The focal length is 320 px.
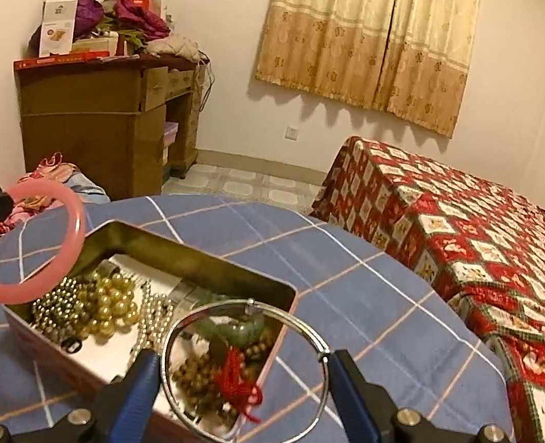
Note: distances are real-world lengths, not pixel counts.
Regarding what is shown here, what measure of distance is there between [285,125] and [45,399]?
2259 mm

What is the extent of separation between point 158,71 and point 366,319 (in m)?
1.202

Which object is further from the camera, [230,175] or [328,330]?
[230,175]

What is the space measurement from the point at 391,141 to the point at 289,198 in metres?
0.941

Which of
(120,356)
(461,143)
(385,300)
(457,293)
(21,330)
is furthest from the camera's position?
(461,143)

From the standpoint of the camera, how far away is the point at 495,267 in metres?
0.494

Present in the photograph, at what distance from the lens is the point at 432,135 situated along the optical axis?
2192mm

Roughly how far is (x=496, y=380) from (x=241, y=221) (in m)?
0.366

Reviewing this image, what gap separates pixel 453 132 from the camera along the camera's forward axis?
82.42 inches

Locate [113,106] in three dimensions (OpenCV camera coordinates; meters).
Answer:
(-0.572, -0.453, 1.017)

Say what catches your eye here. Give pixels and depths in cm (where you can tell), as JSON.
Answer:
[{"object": "wooden cabinet", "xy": [96, 119], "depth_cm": 103.3}, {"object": "red patchwork cover", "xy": [534, 284]}, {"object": "red tassel", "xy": [235, 381], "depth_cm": 17.4}, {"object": "pink bangle", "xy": [19, 291]}, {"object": "open metal tin", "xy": [199, 263], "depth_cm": 28.1}]

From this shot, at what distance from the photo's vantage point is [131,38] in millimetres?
1177

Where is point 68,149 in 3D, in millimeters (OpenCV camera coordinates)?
(-819, -334, 1086)

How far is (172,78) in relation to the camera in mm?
1386

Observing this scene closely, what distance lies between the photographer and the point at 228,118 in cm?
221.5

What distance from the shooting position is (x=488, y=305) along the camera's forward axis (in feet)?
1.294

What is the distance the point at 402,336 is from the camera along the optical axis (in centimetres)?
29.1

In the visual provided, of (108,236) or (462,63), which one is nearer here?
(108,236)
